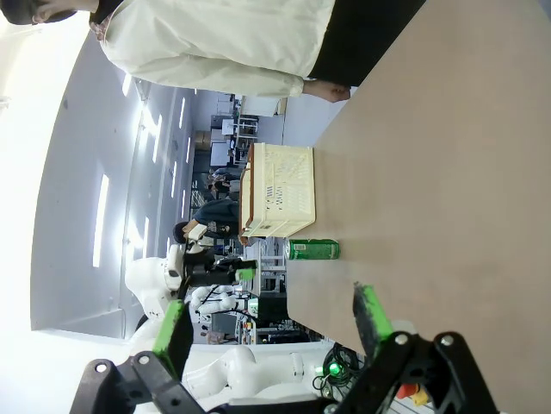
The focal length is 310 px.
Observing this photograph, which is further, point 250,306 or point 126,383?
point 250,306

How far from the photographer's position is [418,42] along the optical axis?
439 mm

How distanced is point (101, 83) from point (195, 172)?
8.099 feet

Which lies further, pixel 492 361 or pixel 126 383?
pixel 492 361

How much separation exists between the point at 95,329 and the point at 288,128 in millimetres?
3321

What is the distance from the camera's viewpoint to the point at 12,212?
155.0 centimetres

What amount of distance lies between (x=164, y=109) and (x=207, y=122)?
728 mm

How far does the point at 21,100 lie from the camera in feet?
4.95

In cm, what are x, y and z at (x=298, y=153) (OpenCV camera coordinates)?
(7.3, -19.2, 99.2)

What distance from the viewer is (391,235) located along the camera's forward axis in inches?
21.30

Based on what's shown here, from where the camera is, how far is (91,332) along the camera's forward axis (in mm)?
2539

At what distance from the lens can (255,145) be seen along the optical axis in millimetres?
962

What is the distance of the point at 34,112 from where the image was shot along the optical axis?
165.1cm

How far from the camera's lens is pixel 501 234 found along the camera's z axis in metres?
0.29

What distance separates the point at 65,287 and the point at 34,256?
53.8 centimetres

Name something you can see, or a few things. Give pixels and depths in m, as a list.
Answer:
- can [313,250]: 0.758 m

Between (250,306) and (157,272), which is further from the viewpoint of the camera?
(250,306)

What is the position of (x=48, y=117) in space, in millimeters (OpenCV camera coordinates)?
(-1724, -716, 1813)
